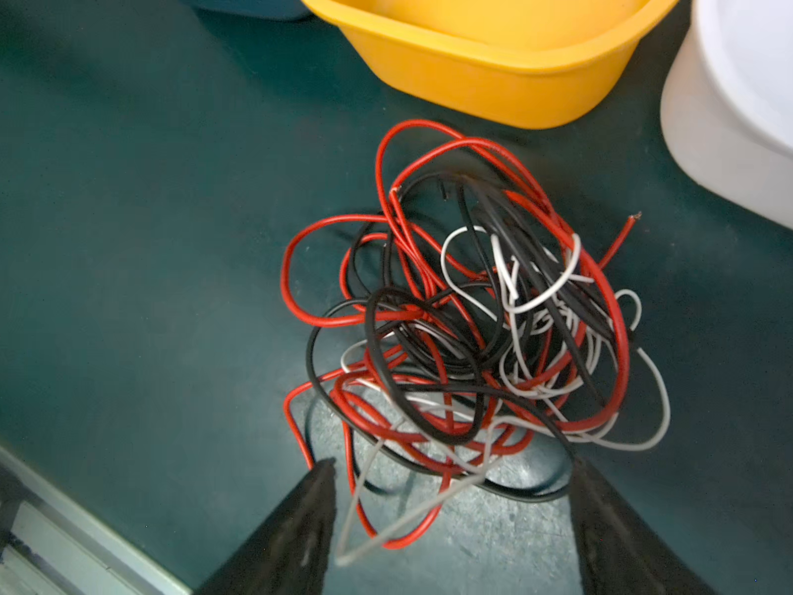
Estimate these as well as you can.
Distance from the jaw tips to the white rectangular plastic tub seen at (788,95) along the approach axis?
Approx. 11.3 cm
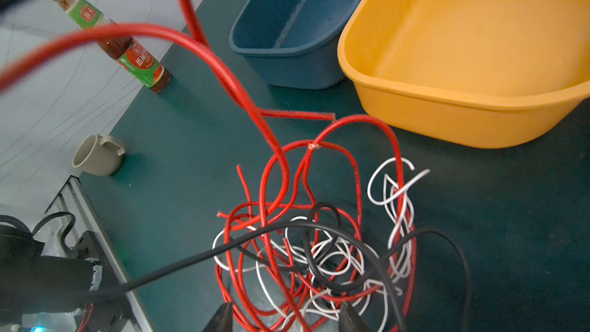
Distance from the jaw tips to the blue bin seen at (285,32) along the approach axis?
Approx. 33.8 cm
